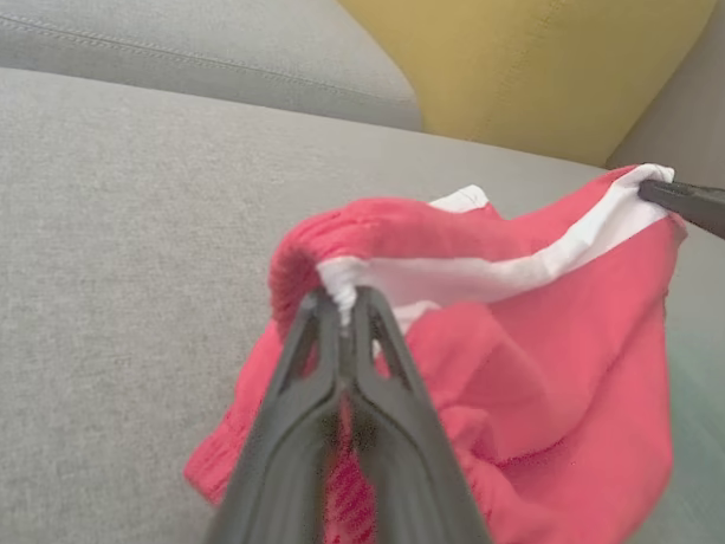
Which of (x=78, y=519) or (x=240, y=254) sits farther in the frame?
(x=240, y=254)

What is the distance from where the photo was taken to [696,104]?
0.765m

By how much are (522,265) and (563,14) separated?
21.04 inches

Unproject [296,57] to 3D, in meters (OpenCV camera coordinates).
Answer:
(-0.073, -0.234, 0.608)

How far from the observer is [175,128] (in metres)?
0.341

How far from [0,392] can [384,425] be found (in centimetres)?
16.3

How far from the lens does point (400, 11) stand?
0.797m

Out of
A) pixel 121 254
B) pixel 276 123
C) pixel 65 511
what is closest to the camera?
pixel 65 511

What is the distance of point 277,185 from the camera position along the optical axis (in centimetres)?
33.4

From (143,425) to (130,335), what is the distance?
3.8 cm

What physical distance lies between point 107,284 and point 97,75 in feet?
1.169

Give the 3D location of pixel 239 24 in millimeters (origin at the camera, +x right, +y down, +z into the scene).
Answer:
(-132, -263, 586)

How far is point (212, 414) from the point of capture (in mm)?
211

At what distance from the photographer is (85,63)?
493 mm

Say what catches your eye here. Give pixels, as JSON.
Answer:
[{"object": "shorts", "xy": [529, 371]}]

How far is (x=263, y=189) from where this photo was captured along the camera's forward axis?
0.325 metres

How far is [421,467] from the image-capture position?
0.226 ft

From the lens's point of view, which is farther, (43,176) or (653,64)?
(653,64)
